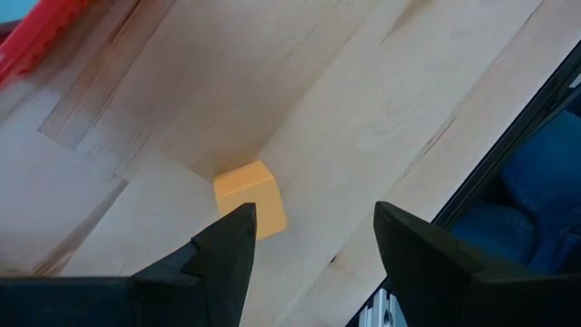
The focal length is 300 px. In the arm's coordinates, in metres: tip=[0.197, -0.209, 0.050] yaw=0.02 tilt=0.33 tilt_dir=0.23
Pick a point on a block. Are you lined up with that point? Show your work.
Block: at (245, 185)
Spot straight below the gripper: (274, 169)
Error right in the image ≈ -0.022 m
Error up in the image ≈ 0.003 m
Image right, in the arm's axes = (cos(yaw), sin(yaw)) = (cos(0.02), sin(0.02)) = (1.000, 0.020)
Image up, in the arm's axes = (-sin(yaw), cos(yaw)) = (-0.020, 1.000)
Move = error right × image right + error up × image up = -0.022 × (1.000, 0.020) + 0.003 × (-0.020, 1.000) = (-0.022, 0.003) m
Goal = tip + move = (0.197, -0.209) + (-0.022, 0.003) = (0.175, -0.206) m
Length of the move = √((-0.022)² + 0.003²) = 0.022 m
Lined up (within 0.02 m)? 0.022 ≥ 0.02, so no
